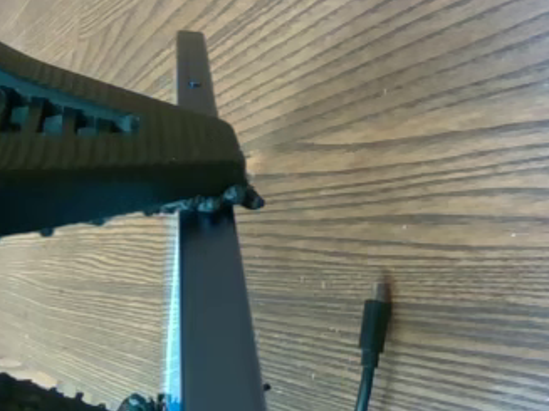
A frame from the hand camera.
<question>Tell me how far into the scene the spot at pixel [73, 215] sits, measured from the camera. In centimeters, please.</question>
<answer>6.2 cm</answer>
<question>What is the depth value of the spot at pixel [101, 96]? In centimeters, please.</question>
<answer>7.6 cm</answer>
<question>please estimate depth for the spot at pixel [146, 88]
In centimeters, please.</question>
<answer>36.1 cm</answer>
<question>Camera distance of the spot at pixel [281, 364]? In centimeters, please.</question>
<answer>27.3 cm</answer>
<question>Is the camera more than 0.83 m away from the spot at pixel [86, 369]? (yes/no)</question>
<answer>No</answer>
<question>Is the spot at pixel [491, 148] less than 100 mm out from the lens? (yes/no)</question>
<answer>No</answer>
